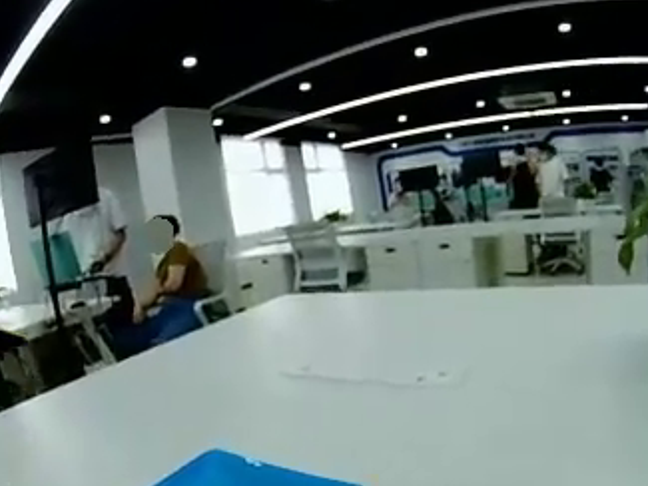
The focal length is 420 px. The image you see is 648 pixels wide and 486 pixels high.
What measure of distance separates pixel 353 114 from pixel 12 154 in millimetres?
4242

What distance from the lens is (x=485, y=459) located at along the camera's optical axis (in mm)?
339

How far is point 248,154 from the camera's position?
5454 millimetres

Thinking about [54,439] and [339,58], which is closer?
[54,439]

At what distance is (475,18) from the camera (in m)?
3.447

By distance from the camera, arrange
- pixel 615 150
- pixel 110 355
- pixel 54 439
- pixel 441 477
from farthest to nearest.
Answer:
pixel 615 150 > pixel 110 355 > pixel 54 439 > pixel 441 477

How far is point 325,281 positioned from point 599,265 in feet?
6.381

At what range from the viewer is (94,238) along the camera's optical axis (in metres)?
2.431

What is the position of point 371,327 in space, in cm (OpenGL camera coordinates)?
(10.0, -17.5, -85.9)

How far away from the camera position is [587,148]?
5064mm

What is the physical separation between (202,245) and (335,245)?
38.62 inches

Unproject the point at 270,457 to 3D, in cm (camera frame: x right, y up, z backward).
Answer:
(-5.7, -23.0, -40.8)

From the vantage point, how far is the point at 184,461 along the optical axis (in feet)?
1.347

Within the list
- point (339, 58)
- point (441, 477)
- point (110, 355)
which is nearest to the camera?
point (441, 477)

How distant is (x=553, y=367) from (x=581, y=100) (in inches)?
232.84

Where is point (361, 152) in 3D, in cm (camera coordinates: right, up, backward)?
(54.0, 129.6, -588.2)

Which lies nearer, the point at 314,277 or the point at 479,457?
the point at 479,457

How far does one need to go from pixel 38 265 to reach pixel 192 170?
2.489 meters

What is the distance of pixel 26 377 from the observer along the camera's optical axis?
7.351ft

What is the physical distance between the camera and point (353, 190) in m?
5.773

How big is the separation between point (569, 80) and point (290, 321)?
18.535ft

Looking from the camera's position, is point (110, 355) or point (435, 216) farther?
point (435, 216)

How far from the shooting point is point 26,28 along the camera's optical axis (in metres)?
1.787
